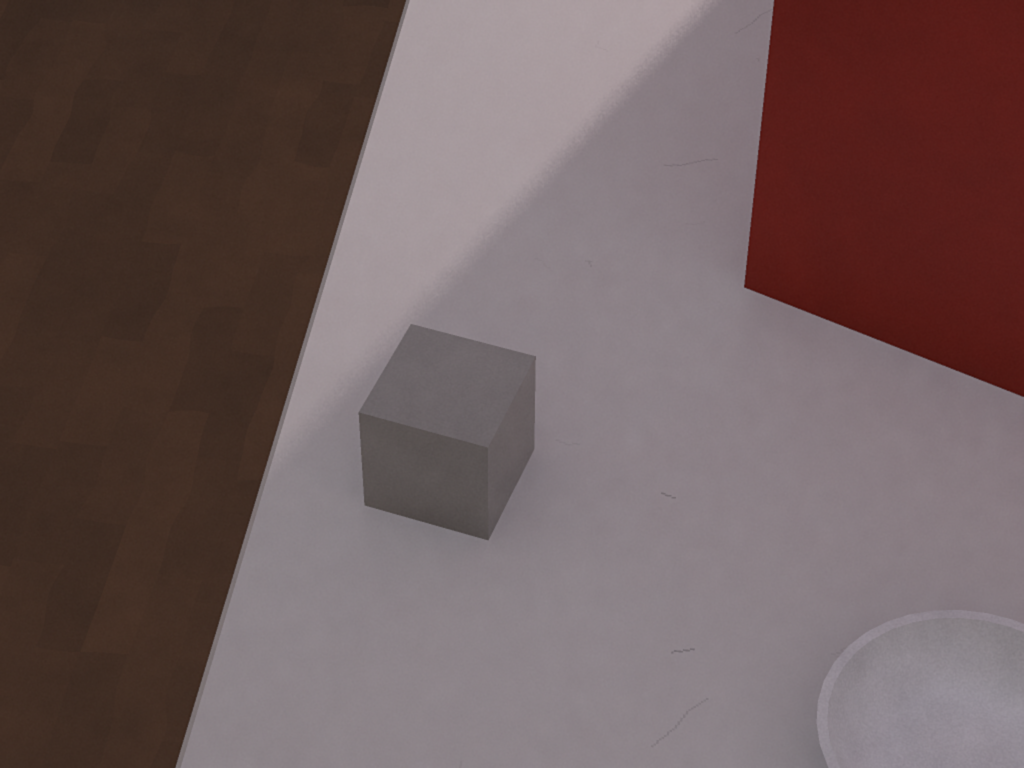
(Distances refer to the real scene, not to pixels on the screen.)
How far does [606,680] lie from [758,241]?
18.2cm

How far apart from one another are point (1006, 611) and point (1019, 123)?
149mm

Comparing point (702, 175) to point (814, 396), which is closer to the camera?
point (814, 396)

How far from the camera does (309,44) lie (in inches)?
88.21

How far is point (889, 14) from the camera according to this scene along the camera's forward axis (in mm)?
677

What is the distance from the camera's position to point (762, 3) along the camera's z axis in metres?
0.905

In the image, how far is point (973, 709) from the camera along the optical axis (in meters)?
0.647

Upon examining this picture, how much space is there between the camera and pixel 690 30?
89.2 cm

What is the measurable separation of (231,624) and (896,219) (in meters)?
0.251

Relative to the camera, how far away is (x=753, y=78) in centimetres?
86.9

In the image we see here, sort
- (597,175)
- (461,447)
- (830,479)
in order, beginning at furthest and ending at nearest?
(597,175) → (830,479) → (461,447)

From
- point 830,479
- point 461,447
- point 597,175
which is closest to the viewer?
point 461,447

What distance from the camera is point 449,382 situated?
688 mm

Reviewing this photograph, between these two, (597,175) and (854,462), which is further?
(597,175)

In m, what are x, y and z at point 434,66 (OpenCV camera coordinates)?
(-0.030, -0.125, 0.874)

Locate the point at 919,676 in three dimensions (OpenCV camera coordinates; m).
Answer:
(0.119, 0.086, 0.652)

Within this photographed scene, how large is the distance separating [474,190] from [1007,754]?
0.299 metres

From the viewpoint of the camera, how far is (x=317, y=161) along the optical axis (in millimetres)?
2108

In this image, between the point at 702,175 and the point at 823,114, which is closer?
the point at 823,114

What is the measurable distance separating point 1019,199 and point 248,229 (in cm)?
140.4

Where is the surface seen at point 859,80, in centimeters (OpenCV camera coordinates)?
(10.9, -9.5, 69.9)

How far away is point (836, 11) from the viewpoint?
2.255 feet
